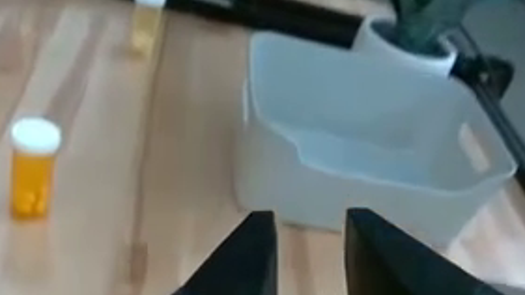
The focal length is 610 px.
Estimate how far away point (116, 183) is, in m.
0.414
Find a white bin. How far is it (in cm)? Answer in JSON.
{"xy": [368, 133], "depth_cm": 54.1}
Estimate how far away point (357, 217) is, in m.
0.102
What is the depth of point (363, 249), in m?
0.090
